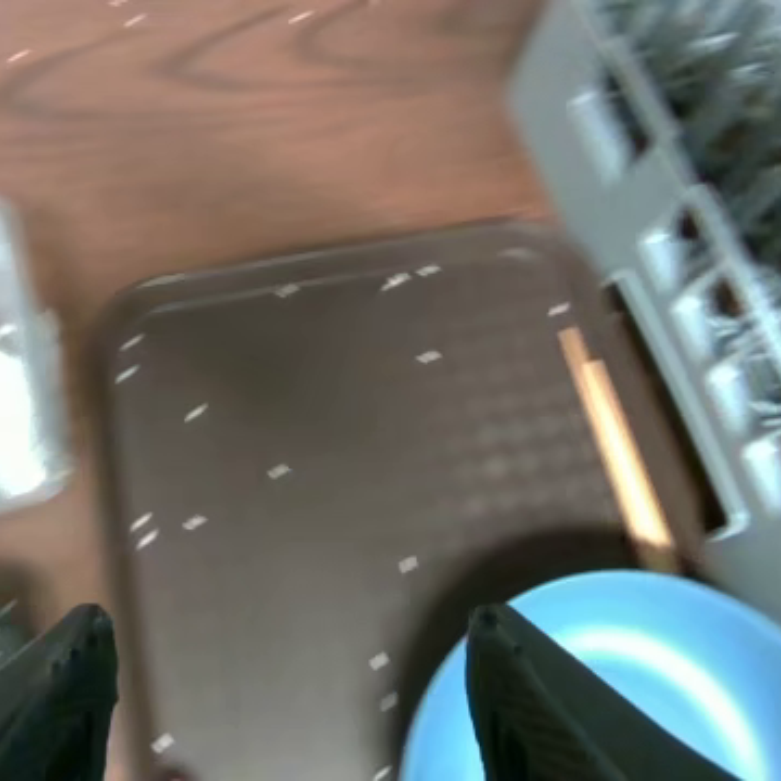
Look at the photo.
Operator: what sideways move puts the gripper in line with the light blue cup at (695, 658)?
[1] left: 191 millimetres
[2] right: 191 millimetres
Robot: [2] right: 191 millimetres
Operator: Forward gap along the gripper's pointing direction between gripper tips and the light blue cup at (695, 658)?
[1] 106 millimetres
[2] 40 millimetres
[3] 172 millimetres
[4] 65 millimetres
Robot: [3] 172 millimetres
